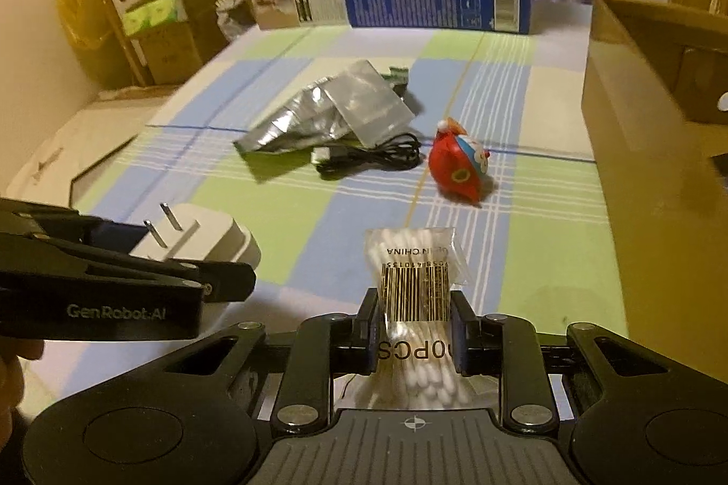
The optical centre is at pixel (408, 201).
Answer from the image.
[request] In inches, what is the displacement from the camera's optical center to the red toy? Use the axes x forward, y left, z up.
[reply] 11.4, -1.3, 1.2
